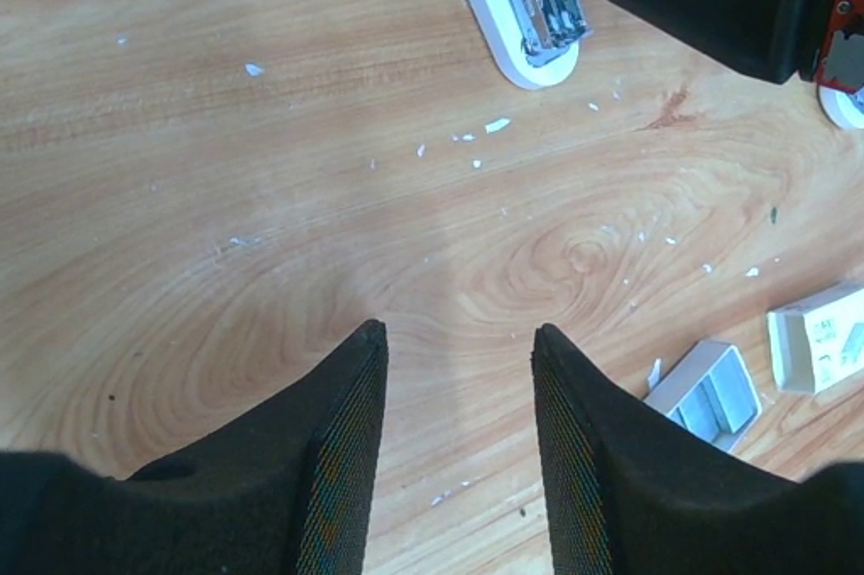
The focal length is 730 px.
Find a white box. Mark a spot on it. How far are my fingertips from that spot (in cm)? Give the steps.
Where the fingertips would meet: pixel (457, 337), depth ≈ 14.9 cm
White box: pixel (824, 330), depth ≈ 26.8 cm
Forward = object depth - fingertip depth = 26.8 - 14.9 = 11.9 cm
Right of the fingertips ≈ 13.5 cm
Down from the fingertips ≈ 1.3 cm
Total distance = √(forward² + right² + down²) = √(11.9² + 13.5² + 1.3²) = 18.0 cm
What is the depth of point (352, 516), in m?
0.100
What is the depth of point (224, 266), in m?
0.165
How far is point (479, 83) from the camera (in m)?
0.204
